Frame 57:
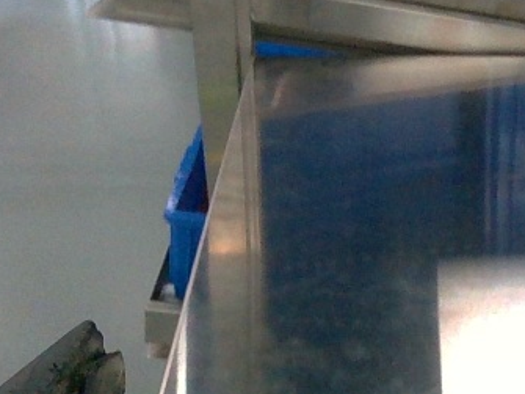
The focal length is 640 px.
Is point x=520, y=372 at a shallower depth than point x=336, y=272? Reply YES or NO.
YES
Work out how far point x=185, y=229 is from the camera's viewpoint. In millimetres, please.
949 millimetres
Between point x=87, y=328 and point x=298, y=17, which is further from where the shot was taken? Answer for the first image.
point x=298, y=17
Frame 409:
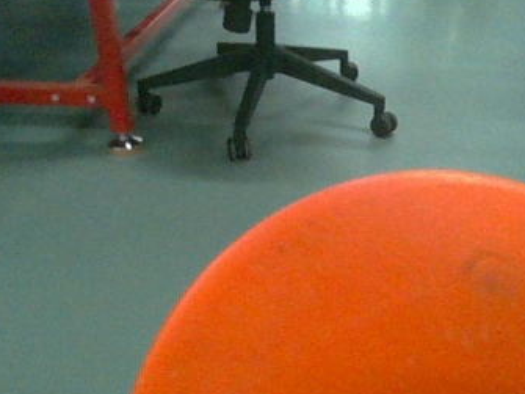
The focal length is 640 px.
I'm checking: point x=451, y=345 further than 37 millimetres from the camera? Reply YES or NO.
YES
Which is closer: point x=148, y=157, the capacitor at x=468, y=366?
the capacitor at x=468, y=366
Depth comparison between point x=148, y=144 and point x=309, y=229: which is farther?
point x=148, y=144
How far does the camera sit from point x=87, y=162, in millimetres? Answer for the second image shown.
1456 millimetres
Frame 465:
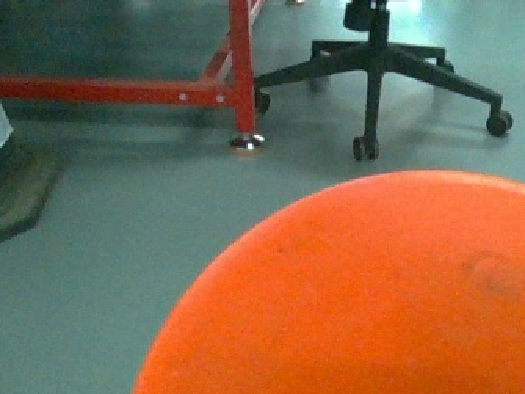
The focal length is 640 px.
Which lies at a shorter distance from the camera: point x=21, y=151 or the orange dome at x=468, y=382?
the orange dome at x=468, y=382
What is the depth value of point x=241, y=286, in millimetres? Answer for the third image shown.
80 millimetres
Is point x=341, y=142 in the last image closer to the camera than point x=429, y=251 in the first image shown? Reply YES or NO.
NO
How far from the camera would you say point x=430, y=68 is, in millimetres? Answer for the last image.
1545 millimetres
